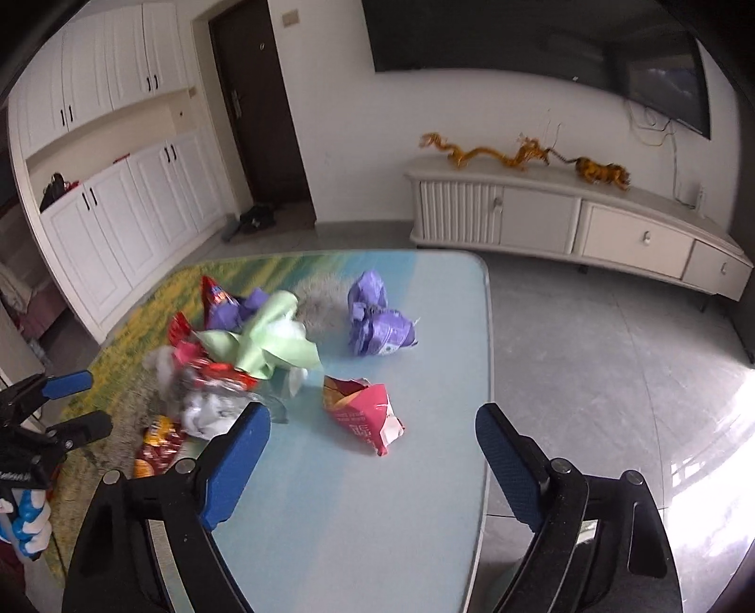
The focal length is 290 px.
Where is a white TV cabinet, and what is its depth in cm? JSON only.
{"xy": [566, 222], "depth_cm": 80.6}
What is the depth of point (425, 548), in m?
0.132
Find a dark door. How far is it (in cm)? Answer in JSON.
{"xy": [264, 118], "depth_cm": 167.3}
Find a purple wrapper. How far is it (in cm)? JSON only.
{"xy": [378, 316], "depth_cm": 21.8}
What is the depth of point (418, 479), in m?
0.166
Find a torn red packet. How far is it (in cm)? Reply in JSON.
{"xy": [361, 415], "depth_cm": 17.7}
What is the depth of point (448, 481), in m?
0.162
